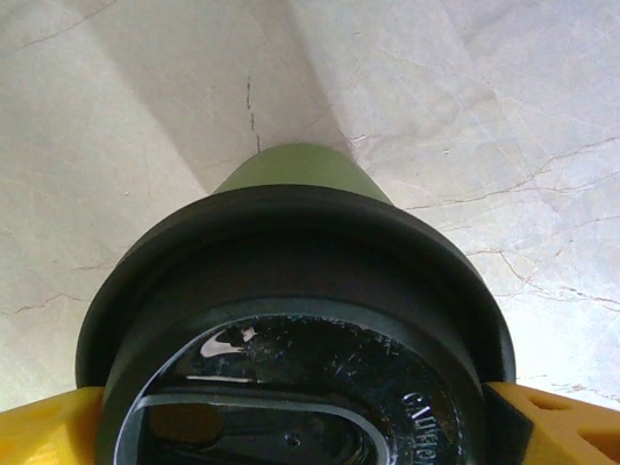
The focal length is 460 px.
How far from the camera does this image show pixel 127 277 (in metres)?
0.079

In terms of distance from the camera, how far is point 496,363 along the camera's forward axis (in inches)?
3.55

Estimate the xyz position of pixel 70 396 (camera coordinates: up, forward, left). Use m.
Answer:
(-0.031, 0.082, 0.044)

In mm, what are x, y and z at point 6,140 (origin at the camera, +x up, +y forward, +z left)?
(40, 188, 130)

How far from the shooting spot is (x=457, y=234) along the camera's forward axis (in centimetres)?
19.6

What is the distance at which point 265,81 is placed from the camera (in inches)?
6.97

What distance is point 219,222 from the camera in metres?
0.076

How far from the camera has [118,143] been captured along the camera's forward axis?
0.187 m

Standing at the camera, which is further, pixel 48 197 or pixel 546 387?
pixel 546 387

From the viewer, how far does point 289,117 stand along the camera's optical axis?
18.2 centimetres

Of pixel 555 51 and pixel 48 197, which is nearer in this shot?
pixel 555 51

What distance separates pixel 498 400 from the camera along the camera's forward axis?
8.3 centimetres

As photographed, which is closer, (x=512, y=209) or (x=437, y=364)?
(x=437, y=364)

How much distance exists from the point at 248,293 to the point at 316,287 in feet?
0.034

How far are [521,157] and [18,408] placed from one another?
0.182 metres

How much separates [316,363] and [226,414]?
0.020 metres

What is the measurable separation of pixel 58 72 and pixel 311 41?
0.102 meters
